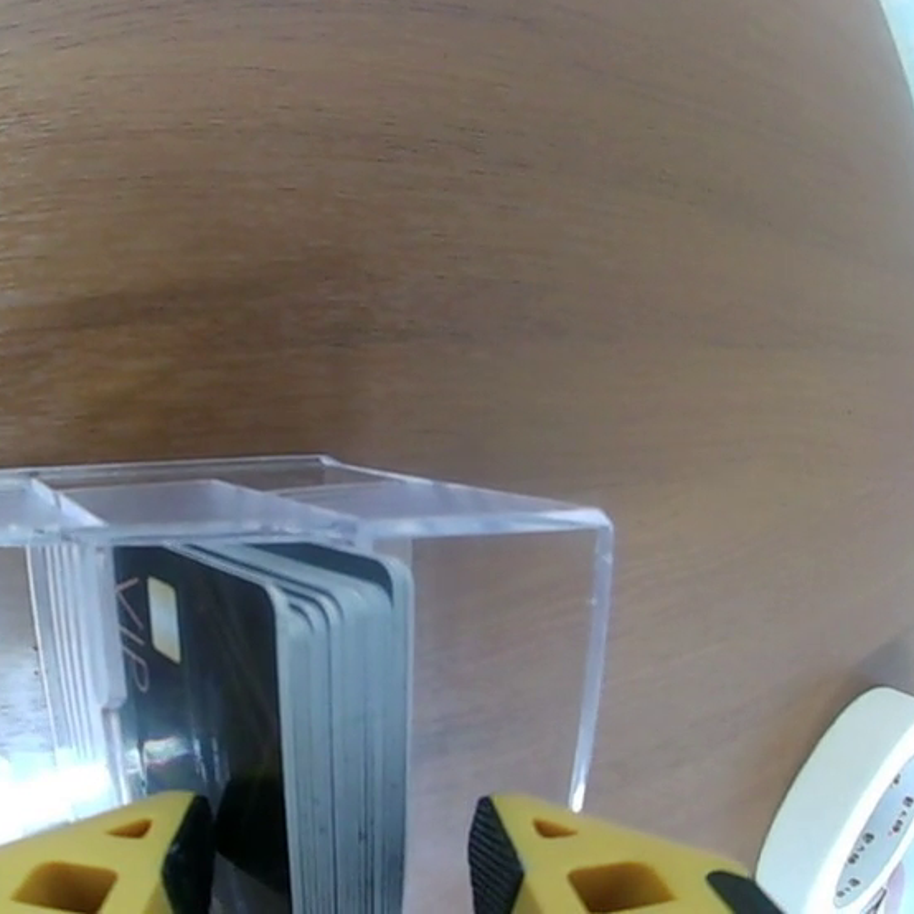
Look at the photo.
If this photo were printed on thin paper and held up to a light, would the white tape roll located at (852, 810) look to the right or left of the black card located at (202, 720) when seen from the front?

Right

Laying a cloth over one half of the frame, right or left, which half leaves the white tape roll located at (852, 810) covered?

Right

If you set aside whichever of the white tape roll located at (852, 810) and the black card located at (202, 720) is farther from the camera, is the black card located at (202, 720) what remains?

Yes

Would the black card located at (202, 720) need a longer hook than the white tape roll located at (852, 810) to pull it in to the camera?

No

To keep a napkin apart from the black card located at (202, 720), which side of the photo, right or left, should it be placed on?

Right

